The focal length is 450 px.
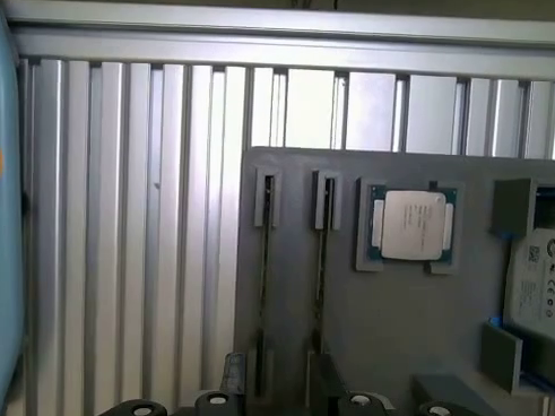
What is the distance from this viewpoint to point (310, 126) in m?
0.296

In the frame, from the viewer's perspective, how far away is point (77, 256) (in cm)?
28.6

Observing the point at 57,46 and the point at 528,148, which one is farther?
the point at 528,148

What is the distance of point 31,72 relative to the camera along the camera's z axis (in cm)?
28.7

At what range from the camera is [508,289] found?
11.32 inches

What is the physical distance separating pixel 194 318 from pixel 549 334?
0.209 metres

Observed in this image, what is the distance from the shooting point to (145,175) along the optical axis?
0.953ft

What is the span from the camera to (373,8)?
3.654 feet

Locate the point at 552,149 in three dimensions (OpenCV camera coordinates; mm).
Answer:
(181, -38, 308)

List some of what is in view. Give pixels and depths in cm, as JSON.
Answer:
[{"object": "grey holder", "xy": [395, 329], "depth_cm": 29.2}, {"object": "processor", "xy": [410, 225], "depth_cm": 27.9}]

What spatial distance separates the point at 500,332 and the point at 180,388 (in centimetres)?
20.7

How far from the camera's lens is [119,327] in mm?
289

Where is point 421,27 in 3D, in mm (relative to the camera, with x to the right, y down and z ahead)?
(92, -116, 298)

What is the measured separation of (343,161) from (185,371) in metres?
0.174

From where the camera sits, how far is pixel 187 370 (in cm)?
29.2

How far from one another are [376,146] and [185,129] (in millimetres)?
126
